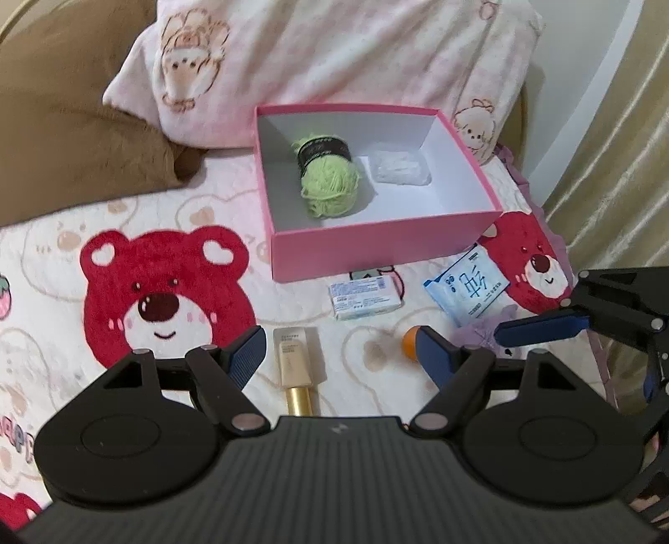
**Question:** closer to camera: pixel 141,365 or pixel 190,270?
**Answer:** pixel 141,365

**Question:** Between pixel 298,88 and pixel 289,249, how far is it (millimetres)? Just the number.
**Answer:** 243

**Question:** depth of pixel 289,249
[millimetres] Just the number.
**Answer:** 312

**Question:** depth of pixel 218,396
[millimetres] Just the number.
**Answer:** 71

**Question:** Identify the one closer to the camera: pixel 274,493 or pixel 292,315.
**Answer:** pixel 274,493

